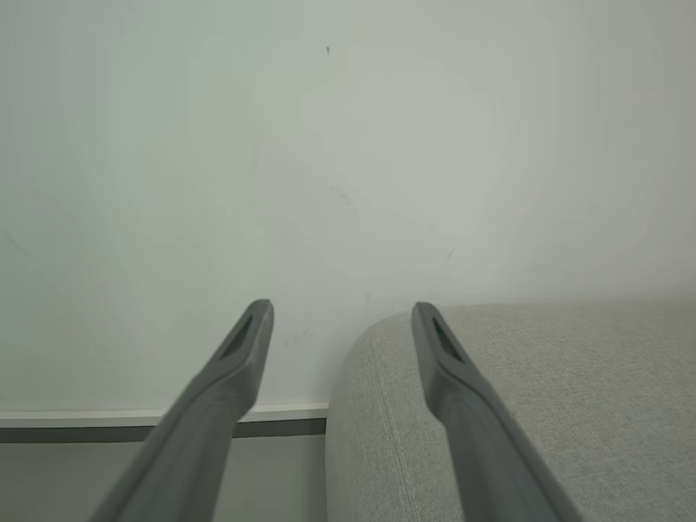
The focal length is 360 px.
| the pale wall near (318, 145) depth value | 0.441 metres. |
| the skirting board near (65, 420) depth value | 0.541 metres. |
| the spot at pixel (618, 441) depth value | 0.211 metres. |
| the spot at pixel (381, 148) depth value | 0.450 metres. |
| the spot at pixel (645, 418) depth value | 0.225 metres. |
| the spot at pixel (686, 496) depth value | 0.175 metres. |
